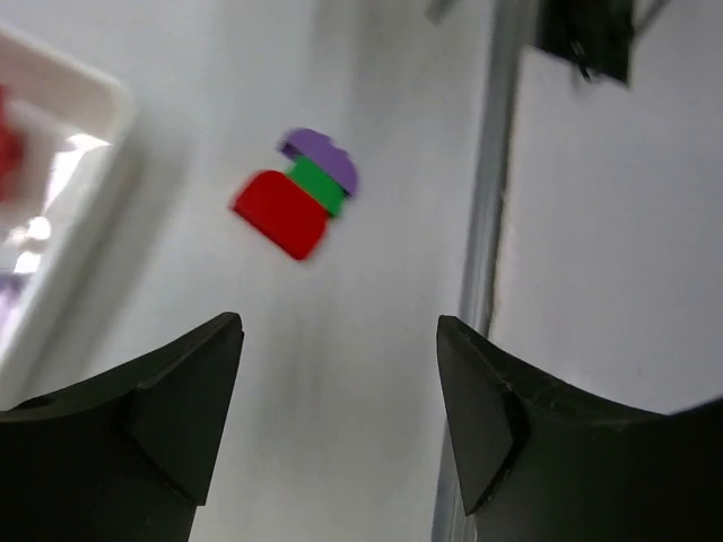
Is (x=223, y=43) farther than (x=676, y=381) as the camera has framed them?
No

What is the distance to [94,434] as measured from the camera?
0.069 m

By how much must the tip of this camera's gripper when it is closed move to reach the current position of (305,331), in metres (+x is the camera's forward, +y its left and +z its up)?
(0.184, 0.030, -0.025)

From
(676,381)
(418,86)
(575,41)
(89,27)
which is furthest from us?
(676,381)

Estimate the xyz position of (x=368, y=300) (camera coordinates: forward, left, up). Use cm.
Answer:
(34.9, -1.2, -2.0)

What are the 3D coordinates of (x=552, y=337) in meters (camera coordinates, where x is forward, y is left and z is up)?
(0.400, -0.181, -0.056)

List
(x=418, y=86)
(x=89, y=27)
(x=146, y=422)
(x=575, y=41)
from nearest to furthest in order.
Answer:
(x=146, y=422)
(x=89, y=27)
(x=418, y=86)
(x=575, y=41)

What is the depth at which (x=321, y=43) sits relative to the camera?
33.7cm

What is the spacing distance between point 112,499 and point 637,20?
1.850 feet

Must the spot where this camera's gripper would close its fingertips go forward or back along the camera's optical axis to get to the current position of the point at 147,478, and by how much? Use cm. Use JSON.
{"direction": "back", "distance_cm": 6.3}

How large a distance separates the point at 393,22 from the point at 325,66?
2.83 inches

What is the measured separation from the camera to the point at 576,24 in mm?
406

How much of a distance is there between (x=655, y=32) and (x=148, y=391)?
0.565 metres

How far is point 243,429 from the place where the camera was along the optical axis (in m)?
0.319

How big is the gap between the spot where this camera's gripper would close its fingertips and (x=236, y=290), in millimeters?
186

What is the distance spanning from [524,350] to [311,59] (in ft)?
0.976

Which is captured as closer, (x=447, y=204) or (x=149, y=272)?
(x=149, y=272)

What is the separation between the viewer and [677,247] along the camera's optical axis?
45.2 centimetres

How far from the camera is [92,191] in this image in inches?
9.34

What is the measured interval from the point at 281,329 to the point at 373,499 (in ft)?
0.513

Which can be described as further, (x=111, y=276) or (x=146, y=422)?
(x=111, y=276)

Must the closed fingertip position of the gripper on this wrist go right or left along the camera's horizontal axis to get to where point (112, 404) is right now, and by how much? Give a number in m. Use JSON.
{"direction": "left", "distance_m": 0.036}

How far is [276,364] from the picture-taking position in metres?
0.327

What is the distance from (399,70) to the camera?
1.173ft

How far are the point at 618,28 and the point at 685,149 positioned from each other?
0.143 meters

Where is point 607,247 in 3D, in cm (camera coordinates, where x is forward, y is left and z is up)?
(42.1, -24.3, 2.6)

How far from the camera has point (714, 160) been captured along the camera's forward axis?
0.471 m
